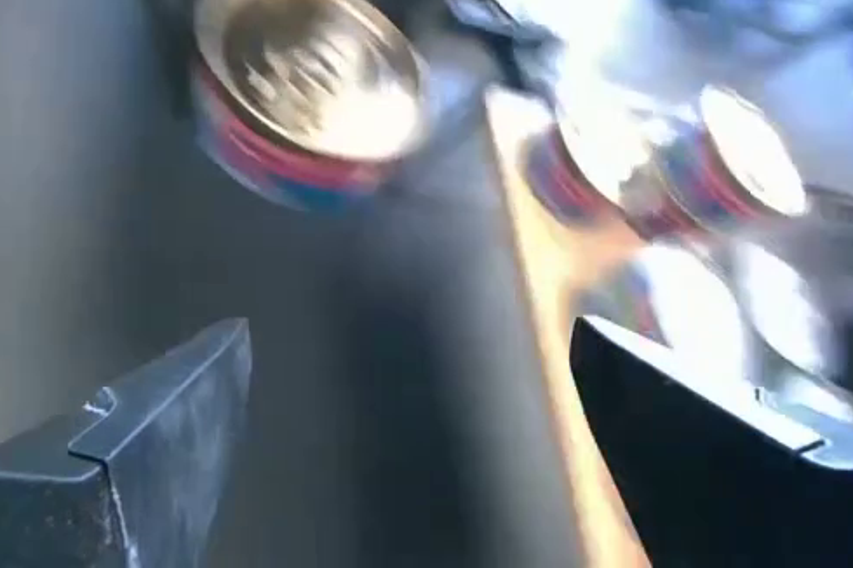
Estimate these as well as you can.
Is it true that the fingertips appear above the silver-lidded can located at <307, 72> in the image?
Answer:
no
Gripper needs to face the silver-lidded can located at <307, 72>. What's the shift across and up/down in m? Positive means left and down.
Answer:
[+0.034, -0.046]
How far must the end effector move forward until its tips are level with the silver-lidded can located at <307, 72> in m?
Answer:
0.110
